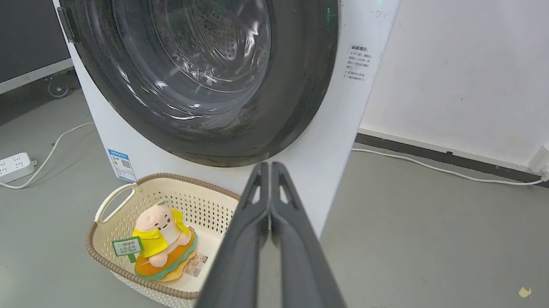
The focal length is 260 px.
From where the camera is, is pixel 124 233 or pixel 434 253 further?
pixel 434 253

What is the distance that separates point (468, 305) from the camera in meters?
0.585

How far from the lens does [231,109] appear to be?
479 millimetres

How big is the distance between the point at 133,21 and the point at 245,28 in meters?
0.230

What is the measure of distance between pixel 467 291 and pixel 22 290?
1003mm

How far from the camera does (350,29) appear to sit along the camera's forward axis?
1.133 feet

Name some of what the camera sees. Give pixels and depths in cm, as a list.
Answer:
- small pale scrap (524,291): 61.6 cm

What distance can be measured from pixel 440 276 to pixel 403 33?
0.687 m

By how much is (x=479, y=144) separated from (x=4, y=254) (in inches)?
56.54

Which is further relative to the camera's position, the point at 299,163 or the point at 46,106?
the point at 46,106

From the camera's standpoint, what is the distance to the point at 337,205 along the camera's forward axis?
79.6 cm

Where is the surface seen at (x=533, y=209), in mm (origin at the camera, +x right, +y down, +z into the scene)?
(838, 179, 836)

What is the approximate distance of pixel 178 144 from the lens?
0.517m

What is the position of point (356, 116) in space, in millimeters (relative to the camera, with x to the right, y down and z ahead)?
(127, -60, 412)

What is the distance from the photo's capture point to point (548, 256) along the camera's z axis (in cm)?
69.9

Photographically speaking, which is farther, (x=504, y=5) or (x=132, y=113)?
(x=504, y=5)

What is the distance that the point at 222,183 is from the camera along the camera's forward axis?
609 mm

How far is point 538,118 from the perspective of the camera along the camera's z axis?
0.815m
